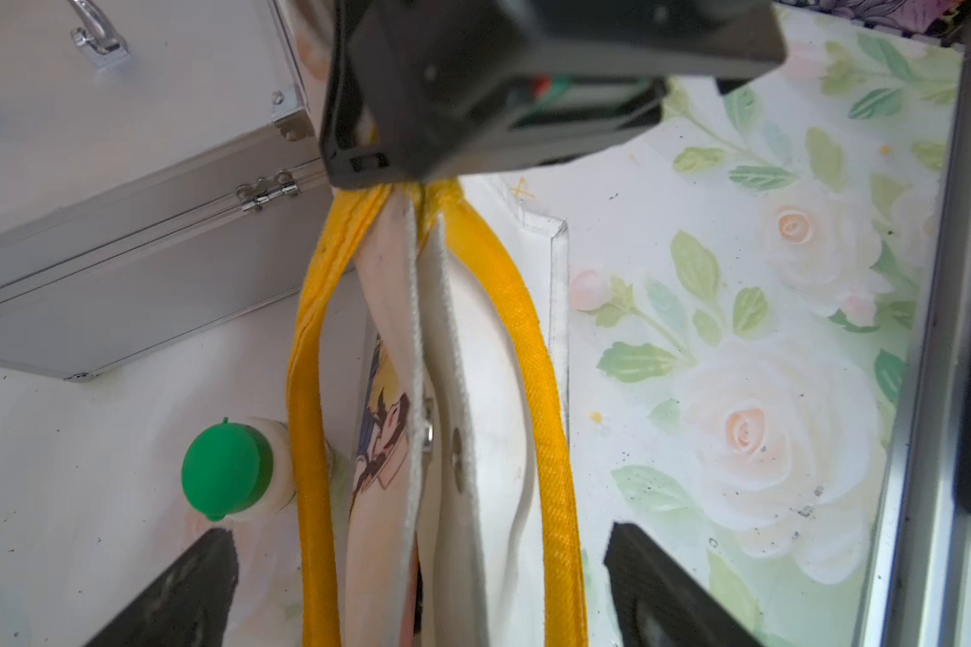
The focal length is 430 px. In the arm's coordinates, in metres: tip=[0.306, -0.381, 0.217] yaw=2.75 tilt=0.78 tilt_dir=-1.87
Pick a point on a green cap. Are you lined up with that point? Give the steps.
Green cap: at (227, 464)
Where the gripper would land if it went straight down: (455, 487)
Offset right in the picture ≈ -0.105 m
Offset up in the picture ≈ 0.016 m
Picture right, in the arm's axes = (cos(yaw), sin(yaw)) = (cos(2.75), sin(2.75)) = (-0.924, 0.382)
Picture up, in the arm's axes = (-sin(yaw), cos(yaw)) = (-0.382, -0.924)
Move = offset right × picture right + offset up × picture up = -0.105 × (-0.924, 0.382) + 0.016 × (-0.382, -0.924) = (0.091, -0.055) m
New position = tip + move = (0.306, -0.381) + (0.091, -0.055) = (0.397, -0.436) m
Length of the move = √(0.091² + (-0.055)²) = 0.106 m
Lined up (within 0.02 m)? 0.106 ≥ 0.02, so no
